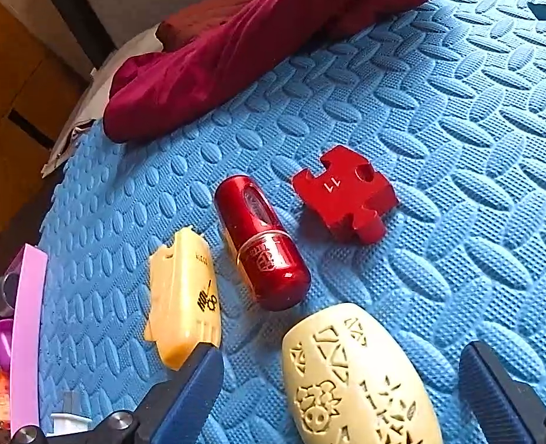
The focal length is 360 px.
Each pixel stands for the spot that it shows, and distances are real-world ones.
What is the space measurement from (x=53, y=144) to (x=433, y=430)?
1460 mm

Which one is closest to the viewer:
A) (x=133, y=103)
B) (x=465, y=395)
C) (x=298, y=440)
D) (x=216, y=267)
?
(x=465, y=395)

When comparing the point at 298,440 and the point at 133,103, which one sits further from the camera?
the point at 133,103

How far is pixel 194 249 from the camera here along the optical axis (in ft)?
0.587

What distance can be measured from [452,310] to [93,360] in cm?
22.8

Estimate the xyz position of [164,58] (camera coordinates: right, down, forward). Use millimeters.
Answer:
(-116, -165, 332)

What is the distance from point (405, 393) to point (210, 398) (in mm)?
62

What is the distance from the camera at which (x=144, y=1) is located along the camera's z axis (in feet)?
2.654

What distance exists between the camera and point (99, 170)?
0.363 m

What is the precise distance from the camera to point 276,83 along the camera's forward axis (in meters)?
0.251

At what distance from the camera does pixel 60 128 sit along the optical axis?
1215 mm

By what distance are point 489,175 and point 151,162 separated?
254mm

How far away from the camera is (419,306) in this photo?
0.125 m

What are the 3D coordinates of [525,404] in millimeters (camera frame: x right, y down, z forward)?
(60, 45, 64)

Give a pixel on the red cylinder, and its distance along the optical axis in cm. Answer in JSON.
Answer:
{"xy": [262, 240], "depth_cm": 14.8}

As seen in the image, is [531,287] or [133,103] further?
[133,103]

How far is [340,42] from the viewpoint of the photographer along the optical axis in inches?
9.45

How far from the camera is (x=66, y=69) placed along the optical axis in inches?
50.18
